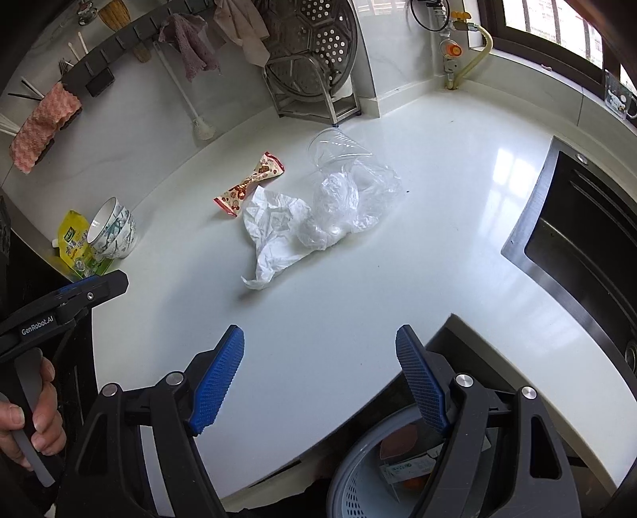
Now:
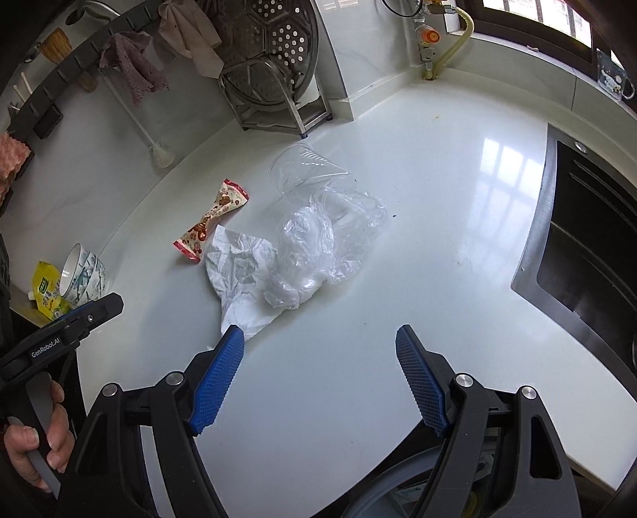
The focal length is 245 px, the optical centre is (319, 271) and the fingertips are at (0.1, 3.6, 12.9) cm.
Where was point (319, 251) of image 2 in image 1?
[346, 205]
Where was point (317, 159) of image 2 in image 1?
[348, 142]
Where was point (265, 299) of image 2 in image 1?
[298, 240]
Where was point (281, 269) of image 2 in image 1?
[315, 216]
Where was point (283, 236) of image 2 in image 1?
[320, 190]
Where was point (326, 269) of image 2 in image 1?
[351, 220]
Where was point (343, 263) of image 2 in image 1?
[364, 217]
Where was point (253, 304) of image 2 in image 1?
[286, 245]
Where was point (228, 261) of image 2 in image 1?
[265, 215]
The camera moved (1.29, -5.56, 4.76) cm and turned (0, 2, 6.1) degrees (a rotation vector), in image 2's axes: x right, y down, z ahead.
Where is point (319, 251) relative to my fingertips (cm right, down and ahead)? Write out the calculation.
Match in image 1: (346, 205)
Lens distortion: small
Without the rotation = (346, 205) rotated by (0, -2, -6.1) degrees = (330, 203)
Shift in y = 203 - 251 = -48 px
Pixels from centre = 203 - 271 = -68 px
Depth = (focal length * move down - pixels from centre * move ahead) / shift = (245 * (-5.56) - (-68) * 4.76) / (-48) = (-1362.2 - (-323.68)) / (-48) = -1038.52 / (-48) = 21.6 cm
Right of the camera = (x - centre x) * depth / focal length = (319 - 319) * 21.6 / 245 = 0.0 cm
Down from the camera = (y - centre y) * depth / focal length = (251 - 271) * 21.6 / 245 = -1.8 cm
Offset = (right, down, depth) - fingertips = (0.0, -1.8, 21.6) - (0.1, 3.6, 12.9) = (-0.1, -5.4, 8.7) cm
Would the fingertips close on that exact spot? no
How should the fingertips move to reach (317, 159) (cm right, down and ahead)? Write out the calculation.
Match in image 1: (348, 142)
Lens distortion: too large to triangulate
Depth ≈ 25.6 cm
Right of the camera ≈ -0.3 cm
Down from the camera ≈ -12.6 cm
Offset = (right, down, depth) - fingertips = (-0.3, -12.6, 25.6) - (0.1, 3.6, 12.9) = (-0.4, -16.2, 12.7) cm
Would the fingertips close on that exact spot? no
